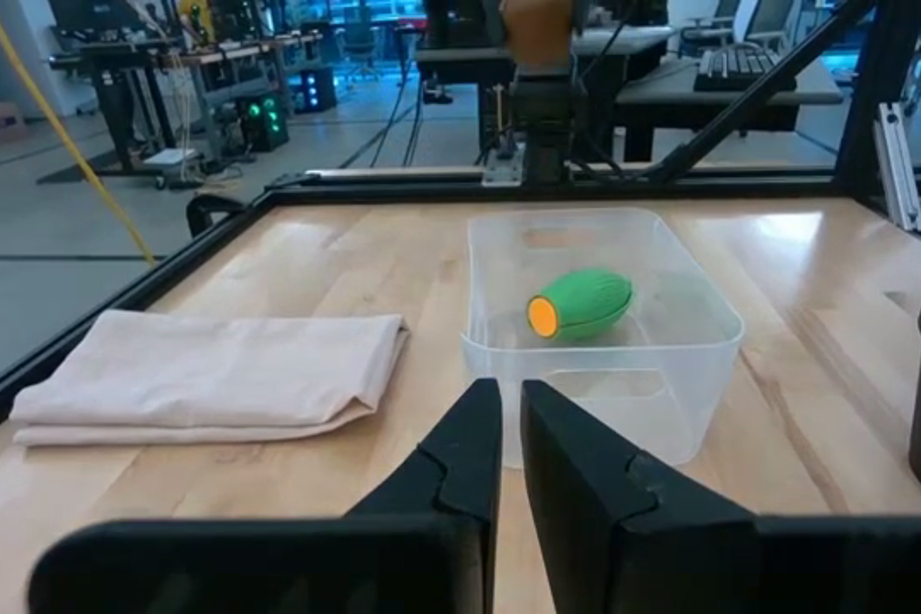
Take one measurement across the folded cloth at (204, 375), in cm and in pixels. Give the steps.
Actual span ≈ 22.3 cm
Edge pixels: (47, 378), (390, 372)
Span in pixels = √((390 - 47)² + (378 - 372)²) = 343 px
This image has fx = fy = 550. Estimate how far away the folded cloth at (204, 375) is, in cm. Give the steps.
Depth = focal length · actual span / span in pixels = 550 · 22.3 / 343 = 35.8 cm
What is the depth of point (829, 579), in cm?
3.6
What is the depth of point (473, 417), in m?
0.087
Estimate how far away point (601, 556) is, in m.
0.064
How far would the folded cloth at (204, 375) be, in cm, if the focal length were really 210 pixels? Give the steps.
Depth = focal length · actual span / span in pixels = 210 · 22.3 / 343 = 13.7 cm
